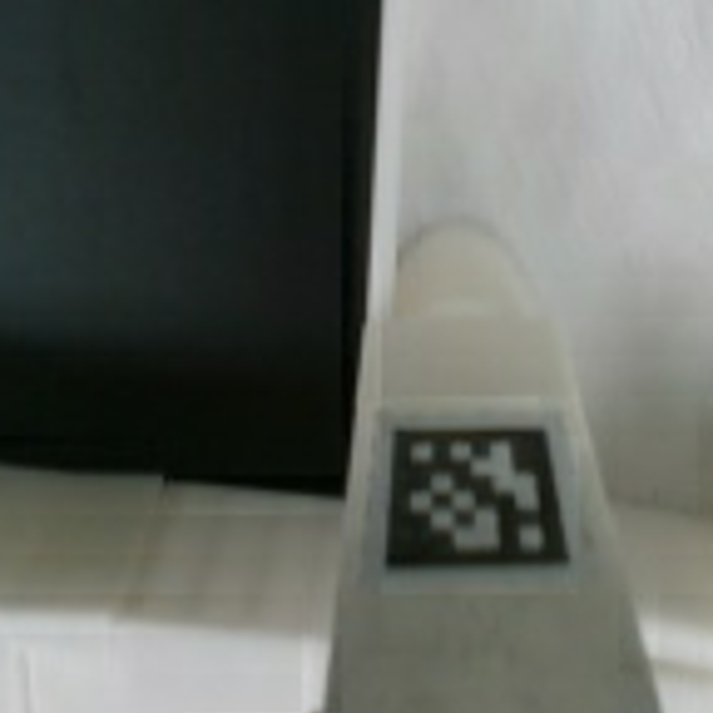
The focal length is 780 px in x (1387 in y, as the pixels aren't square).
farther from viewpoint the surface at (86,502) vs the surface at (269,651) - the surface at (86,502)
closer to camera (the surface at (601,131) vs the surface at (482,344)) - the surface at (482,344)
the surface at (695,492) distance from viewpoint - 15.3 centimetres
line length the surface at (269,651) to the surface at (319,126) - 5.4 centimetres
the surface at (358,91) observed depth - 14.4 centimetres
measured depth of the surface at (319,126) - 14.6 centimetres
